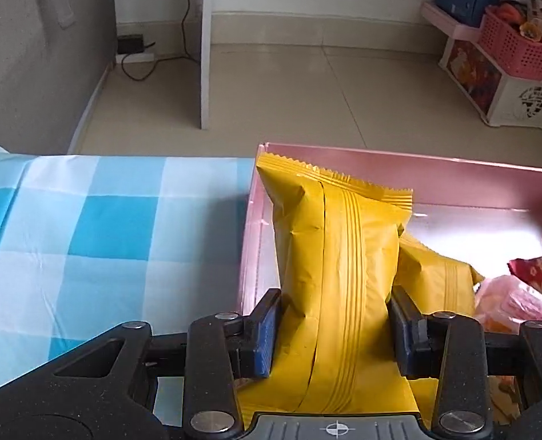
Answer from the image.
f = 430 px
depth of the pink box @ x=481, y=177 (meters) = 0.28
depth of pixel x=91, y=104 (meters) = 0.82
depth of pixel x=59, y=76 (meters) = 0.63
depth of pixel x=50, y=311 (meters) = 0.23
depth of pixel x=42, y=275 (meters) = 0.24
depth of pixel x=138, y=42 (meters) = 1.02
